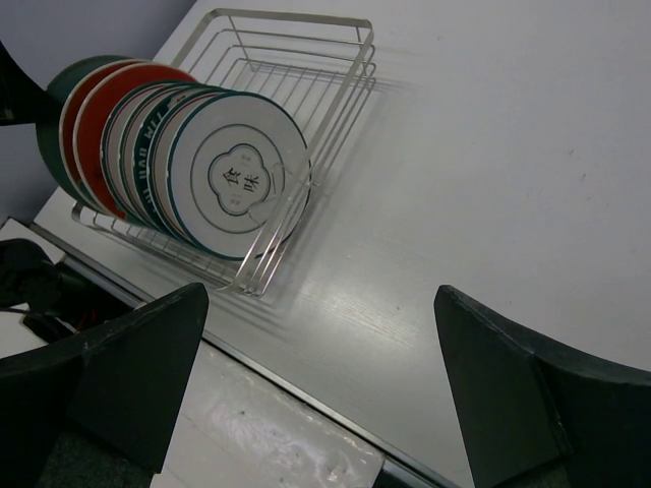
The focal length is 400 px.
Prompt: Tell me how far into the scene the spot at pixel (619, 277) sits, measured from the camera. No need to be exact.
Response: About 0.41 m.

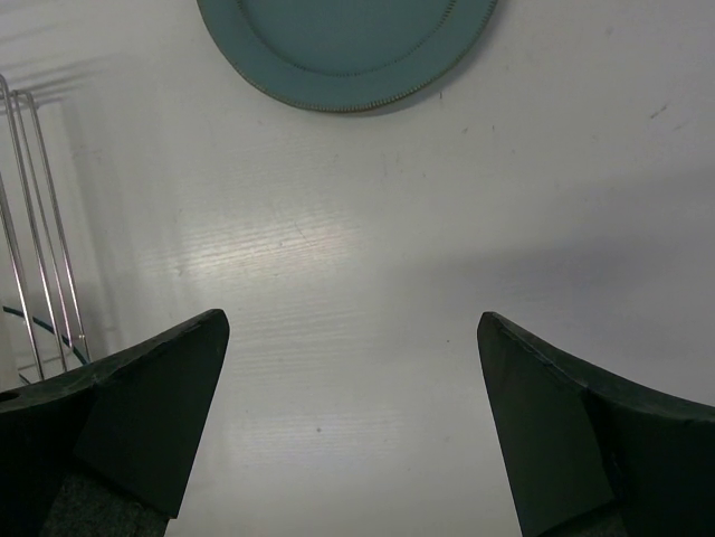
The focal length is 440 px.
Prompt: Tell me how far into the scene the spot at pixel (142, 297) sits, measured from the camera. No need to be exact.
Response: About 0.35 m.

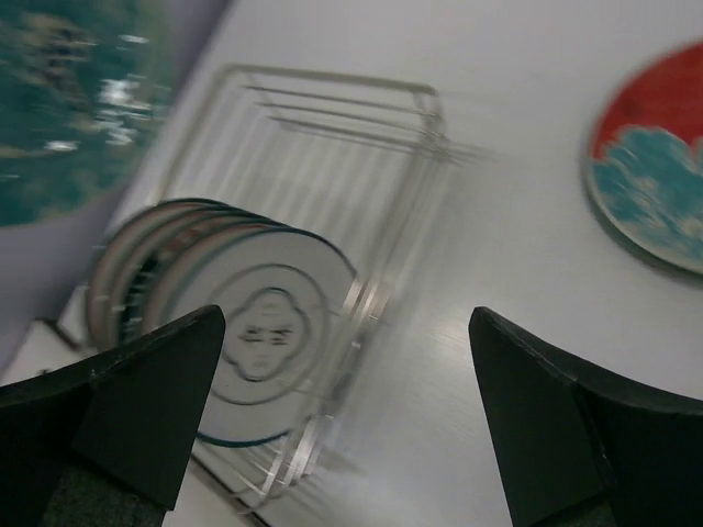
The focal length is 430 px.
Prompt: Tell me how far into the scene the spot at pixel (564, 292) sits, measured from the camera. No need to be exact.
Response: About 0.39 m.

